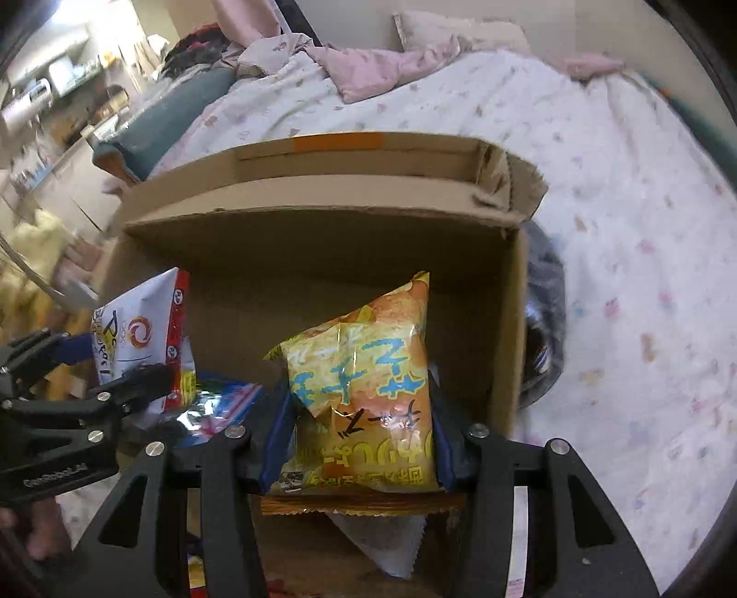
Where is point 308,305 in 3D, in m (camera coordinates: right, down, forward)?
(-0.039, -0.001, 0.224)

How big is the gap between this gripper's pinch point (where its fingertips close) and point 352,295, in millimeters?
100

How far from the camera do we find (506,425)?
0.289 feet

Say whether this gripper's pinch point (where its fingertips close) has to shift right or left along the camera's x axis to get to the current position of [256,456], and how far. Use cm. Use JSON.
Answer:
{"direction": "left", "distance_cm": 2.9}

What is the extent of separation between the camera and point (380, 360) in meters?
0.094

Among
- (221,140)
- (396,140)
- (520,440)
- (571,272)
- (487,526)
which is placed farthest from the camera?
(221,140)

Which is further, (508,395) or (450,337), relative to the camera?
(450,337)

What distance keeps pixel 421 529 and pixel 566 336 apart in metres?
0.187

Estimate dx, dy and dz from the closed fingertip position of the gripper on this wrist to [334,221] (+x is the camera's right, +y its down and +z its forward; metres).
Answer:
(-0.012, -0.078, 0.004)

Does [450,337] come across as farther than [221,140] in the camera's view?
No

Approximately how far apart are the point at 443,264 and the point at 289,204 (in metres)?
0.089

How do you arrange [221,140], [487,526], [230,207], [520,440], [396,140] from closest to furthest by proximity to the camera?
[487,526] < [230,207] < [520,440] < [396,140] < [221,140]

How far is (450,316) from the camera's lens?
0.196m

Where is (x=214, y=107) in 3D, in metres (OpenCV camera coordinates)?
(-0.259, -0.362, 0.372)

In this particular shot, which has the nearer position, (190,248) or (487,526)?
(487,526)

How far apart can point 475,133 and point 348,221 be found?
14.34 inches

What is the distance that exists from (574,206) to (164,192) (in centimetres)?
44.3

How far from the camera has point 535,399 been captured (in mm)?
151

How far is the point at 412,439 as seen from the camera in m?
0.079

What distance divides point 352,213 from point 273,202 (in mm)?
46

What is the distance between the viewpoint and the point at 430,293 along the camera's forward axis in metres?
0.204

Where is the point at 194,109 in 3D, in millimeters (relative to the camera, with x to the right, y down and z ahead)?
(-347, -419, 420)

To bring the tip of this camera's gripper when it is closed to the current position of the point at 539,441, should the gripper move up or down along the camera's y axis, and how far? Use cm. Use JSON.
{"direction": "down", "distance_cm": 6.5}

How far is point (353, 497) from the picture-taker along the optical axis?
88 millimetres

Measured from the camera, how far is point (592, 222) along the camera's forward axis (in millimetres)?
231

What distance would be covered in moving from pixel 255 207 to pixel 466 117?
0.421m

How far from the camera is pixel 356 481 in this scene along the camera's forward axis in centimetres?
7.8
